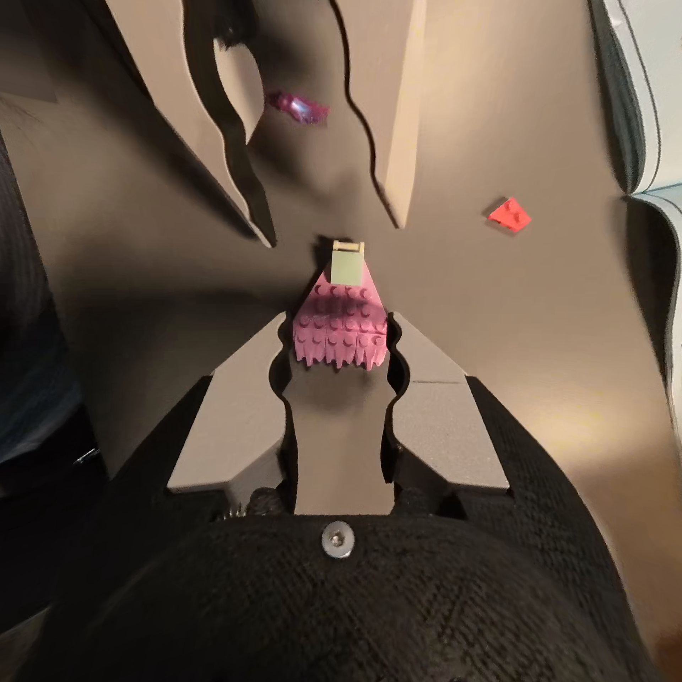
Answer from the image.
> Please compare the spot at (659,144) and the spot at (43,475) and say which is nearer to the camera.
the spot at (659,144)
> Does the spot at (506,434) lie farther from the camera than the spot at (348,239)?
no
> How far back from the lens is the spot at (69,286)?
15.4 cm
> How far is the spot at (578,380) from me, looking through this camera?
15.6 cm
> Quick one: depth of the spot at (598,369)?
15.6 cm
